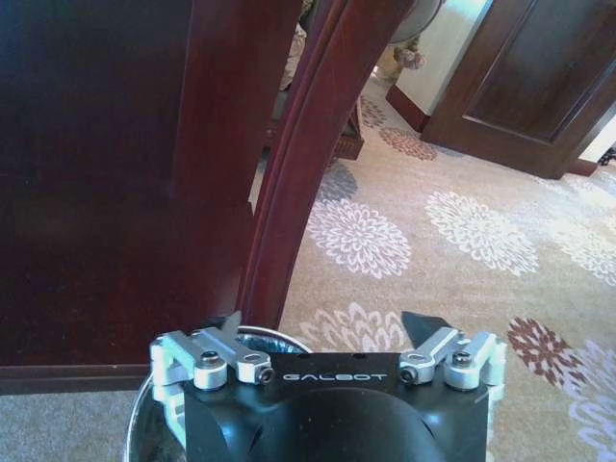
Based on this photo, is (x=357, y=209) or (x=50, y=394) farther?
(x=357, y=209)

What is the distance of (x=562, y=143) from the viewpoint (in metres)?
1.878

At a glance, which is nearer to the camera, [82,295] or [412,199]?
[82,295]

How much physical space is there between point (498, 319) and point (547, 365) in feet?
0.478

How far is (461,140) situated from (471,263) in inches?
35.55

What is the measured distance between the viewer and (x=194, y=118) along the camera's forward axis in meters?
0.711

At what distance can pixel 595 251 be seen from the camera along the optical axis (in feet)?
4.876

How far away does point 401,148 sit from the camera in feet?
5.389

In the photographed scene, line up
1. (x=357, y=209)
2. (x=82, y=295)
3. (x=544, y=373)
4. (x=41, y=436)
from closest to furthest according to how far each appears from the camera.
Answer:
(x=41, y=436)
(x=82, y=295)
(x=544, y=373)
(x=357, y=209)

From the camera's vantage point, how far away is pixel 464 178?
1.610 metres

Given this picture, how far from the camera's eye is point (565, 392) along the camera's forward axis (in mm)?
856

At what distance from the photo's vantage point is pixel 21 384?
49.7 cm

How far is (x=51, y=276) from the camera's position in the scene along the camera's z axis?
0.577 metres

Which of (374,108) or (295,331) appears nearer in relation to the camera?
(295,331)

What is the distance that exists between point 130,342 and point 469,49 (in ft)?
5.635

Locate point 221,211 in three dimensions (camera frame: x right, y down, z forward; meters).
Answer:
(-0.182, -0.048, 0.827)

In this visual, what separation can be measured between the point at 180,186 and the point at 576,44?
5.854 feet

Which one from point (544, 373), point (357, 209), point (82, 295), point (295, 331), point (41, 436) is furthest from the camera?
point (357, 209)

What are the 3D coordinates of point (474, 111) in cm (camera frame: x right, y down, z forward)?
(78.9, -56.6, 173.9)

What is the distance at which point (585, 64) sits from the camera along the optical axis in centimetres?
165.7

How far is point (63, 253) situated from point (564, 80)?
2036 millimetres

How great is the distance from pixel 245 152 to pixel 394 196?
660mm

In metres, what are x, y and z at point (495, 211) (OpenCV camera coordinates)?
(0.743, -0.085, 1.464)
